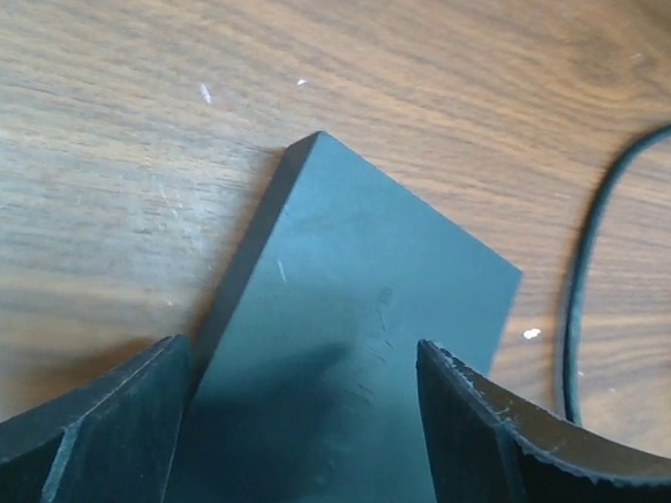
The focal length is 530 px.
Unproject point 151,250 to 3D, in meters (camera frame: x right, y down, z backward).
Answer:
(-0.057, 0.000, -0.161)

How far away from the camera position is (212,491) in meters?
0.141

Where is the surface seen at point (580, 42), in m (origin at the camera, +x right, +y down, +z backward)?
(0.123, -0.105, -0.264)

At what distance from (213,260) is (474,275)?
9.3cm

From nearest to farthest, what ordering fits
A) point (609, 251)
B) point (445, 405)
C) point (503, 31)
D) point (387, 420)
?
point (445, 405), point (387, 420), point (503, 31), point (609, 251)

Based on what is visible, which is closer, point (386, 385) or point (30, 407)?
point (30, 407)

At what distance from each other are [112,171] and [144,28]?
0.152ft

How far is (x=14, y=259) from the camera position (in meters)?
0.143

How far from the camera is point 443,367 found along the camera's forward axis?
0.119 metres

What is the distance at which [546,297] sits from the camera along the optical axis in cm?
24.6

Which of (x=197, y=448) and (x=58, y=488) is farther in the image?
(x=197, y=448)

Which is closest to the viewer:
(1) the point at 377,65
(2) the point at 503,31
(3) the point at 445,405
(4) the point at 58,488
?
(4) the point at 58,488

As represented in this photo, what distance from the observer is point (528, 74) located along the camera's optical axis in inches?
9.66

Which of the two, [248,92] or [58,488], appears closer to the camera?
[58,488]

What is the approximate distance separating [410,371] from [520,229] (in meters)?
0.099

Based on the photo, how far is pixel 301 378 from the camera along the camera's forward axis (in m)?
0.156

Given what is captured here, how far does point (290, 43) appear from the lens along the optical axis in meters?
0.187

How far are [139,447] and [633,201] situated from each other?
27.4 centimetres

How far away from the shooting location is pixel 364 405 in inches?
6.57

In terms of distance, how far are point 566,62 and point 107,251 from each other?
0.749 feet

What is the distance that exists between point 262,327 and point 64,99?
8.7 cm

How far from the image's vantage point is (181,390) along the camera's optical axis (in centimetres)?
13.9

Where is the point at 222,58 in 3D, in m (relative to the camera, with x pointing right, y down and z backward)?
(-0.037, -0.064, -0.175)
